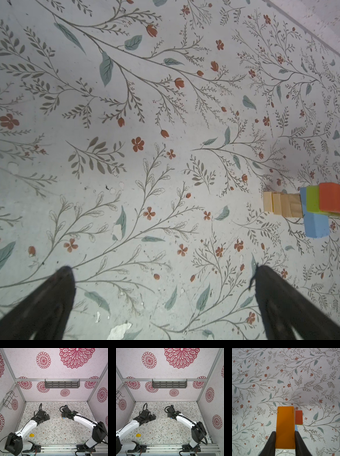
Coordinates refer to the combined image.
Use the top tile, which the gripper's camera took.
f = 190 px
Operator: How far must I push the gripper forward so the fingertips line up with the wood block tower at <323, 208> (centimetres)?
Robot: 11.2 centimetres
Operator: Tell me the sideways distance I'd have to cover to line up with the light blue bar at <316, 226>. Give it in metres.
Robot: right: 0.191 metres
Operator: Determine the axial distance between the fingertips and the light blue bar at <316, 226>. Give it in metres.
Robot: 0.121 metres
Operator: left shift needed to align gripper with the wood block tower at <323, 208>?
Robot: no
